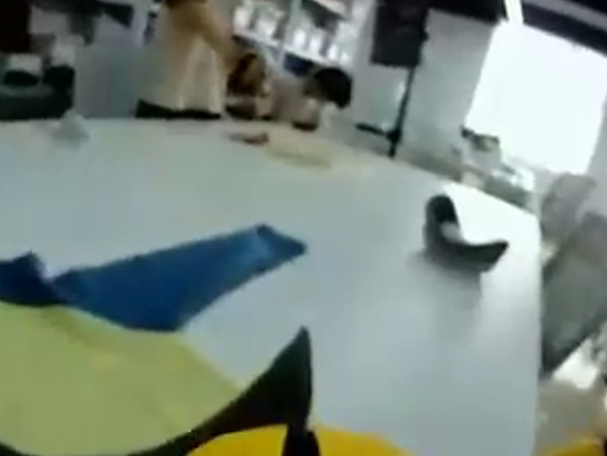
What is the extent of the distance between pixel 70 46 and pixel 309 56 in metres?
2.55

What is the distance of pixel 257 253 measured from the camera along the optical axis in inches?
21.01

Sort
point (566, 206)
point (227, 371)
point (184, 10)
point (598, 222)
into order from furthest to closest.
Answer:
point (566, 206) → point (184, 10) → point (598, 222) → point (227, 371)

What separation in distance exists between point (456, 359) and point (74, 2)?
3.00 m

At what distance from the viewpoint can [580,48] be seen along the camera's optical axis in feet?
14.56

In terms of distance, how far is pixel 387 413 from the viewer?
320 millimetres

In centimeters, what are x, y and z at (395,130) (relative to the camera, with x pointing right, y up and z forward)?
(47.7, 50.9, 213.9)

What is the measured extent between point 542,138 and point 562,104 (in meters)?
0.56

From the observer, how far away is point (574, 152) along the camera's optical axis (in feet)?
15.43

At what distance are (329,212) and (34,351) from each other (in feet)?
2.00

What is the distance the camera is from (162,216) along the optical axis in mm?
578

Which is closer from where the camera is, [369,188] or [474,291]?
[474,291]

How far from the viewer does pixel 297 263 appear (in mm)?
552

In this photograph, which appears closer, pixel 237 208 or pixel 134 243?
pixel 134 243

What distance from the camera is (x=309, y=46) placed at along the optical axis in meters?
4.16

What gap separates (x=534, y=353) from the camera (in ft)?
1.57

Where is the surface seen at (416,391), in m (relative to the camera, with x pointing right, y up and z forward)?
(0.104, -0.148, 0.357)

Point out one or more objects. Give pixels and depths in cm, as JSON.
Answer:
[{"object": "blue template", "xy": [172, 275], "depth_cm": 42.0}, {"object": "yellow garment", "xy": [48, 381], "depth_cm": 24.2}]
